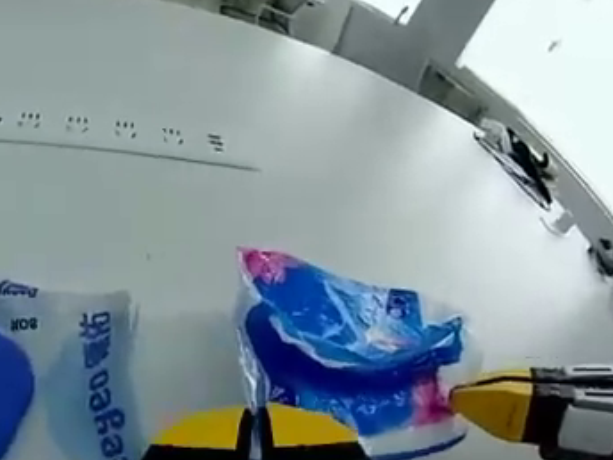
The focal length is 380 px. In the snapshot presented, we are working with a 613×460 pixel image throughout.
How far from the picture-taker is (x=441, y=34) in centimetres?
246.9

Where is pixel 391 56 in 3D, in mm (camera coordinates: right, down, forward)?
(376, -729, 1448)

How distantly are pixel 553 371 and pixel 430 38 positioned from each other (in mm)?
2975

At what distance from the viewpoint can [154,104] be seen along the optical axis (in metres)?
0.331

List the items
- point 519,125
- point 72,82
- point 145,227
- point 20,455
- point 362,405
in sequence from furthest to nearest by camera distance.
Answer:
point 519,125 → point 72,82 → point 145,227 → point 362,405 → point 20,455

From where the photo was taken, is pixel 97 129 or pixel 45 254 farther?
pixel 97 129

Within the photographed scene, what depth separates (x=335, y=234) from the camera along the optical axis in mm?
319

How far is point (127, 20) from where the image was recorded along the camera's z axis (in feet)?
1.583

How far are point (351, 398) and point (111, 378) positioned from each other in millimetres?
101

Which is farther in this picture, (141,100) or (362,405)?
(141,100)

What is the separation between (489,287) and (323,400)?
13.39 inches

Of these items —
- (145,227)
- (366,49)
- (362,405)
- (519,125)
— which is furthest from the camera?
(519,125)

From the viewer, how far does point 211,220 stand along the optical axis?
25.7 cm

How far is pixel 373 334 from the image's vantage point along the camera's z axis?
167 millimetres

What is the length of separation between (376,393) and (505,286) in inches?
14.36

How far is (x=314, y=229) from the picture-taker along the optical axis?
31.1 centimetres

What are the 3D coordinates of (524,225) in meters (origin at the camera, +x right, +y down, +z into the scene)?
(0.475, -0.013, 0.716)

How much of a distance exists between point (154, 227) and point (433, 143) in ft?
2.165

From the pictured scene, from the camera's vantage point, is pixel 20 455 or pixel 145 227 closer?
pixel 20 455

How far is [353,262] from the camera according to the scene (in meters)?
0.304

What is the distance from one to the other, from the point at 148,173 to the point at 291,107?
0.272 meters

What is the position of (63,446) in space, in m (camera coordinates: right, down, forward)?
(-0.093, 0.086, 0.107)

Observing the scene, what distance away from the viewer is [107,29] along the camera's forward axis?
1.395ft
